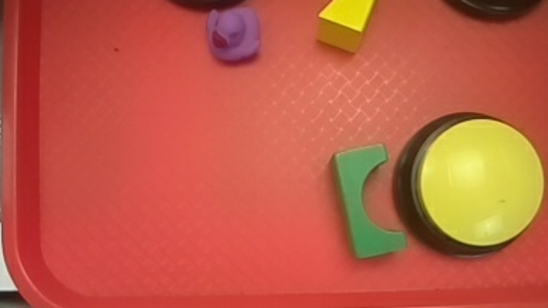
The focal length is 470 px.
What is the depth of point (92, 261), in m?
0.284
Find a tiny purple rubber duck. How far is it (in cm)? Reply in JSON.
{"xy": [233, 30], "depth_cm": 26.7}
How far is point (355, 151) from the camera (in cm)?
26.4
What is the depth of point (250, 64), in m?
0.290
